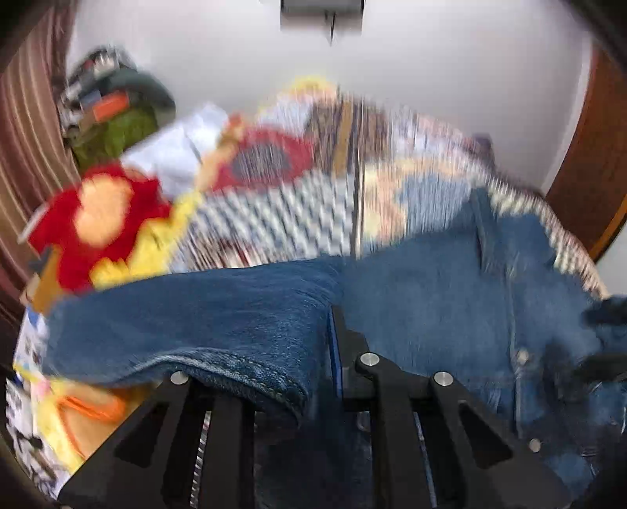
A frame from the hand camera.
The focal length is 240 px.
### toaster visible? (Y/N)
N.

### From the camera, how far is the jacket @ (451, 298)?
8.2 inches.

